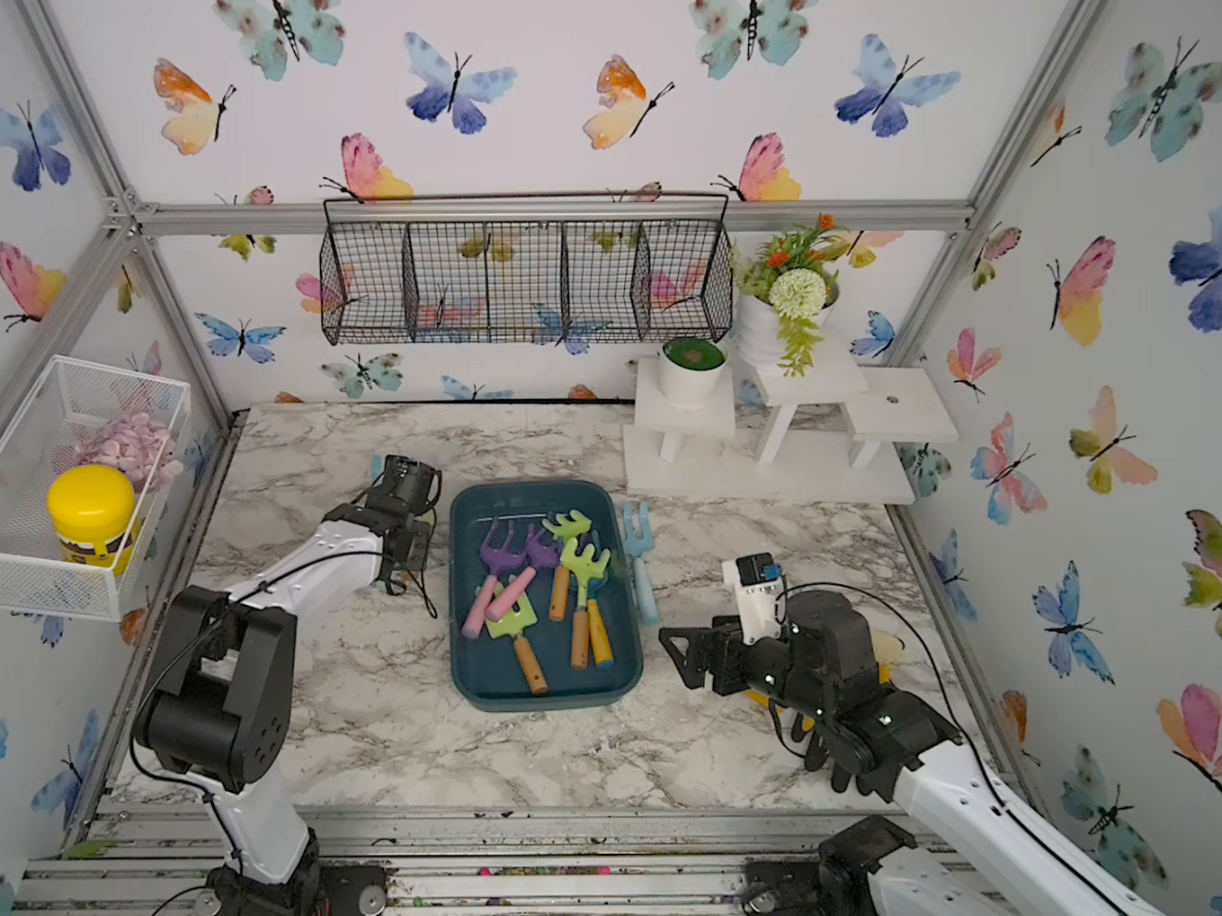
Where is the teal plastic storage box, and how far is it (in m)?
(490, 673), 0.916 m
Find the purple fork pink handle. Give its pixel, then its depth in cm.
(496, 560), 103.4 cm
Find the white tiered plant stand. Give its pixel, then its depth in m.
(815, 436), 1.215 m
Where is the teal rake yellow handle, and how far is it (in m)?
(602, 650), 0.928 m
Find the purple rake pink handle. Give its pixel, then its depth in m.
(540, 553), 1.039 m
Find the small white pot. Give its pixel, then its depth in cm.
(694, 364), 97.3 cm
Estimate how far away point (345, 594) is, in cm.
62.8
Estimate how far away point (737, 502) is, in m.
1.119
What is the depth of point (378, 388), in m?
1.259
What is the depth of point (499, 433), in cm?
121.2
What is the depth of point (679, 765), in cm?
85.3
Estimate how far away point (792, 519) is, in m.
1.093
